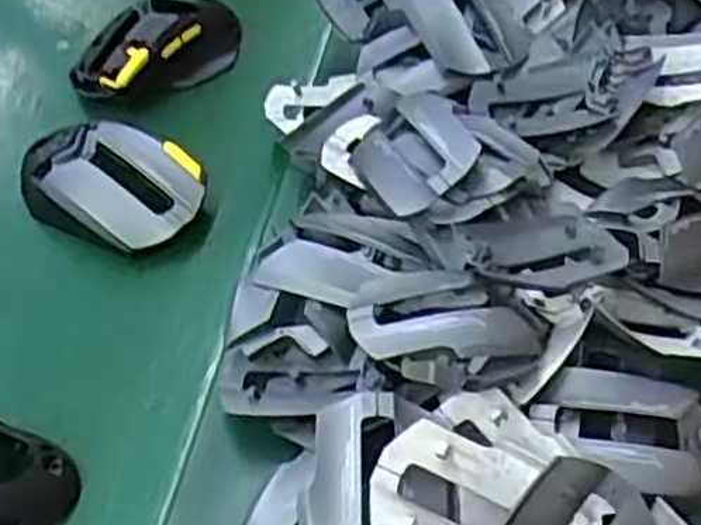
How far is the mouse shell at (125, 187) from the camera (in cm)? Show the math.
Edges: (26, 151), (199, 216)
Real size ≈ 10.0 cm
Size in pixels = sqrt((199 - 26)^2 + (216 - 151)^2) = 185 px
Focal length ≈ 950 px
Distance from the camera = focal length * real size / size in pixels = 950 * 10.0 / 185 = 51.4 cm
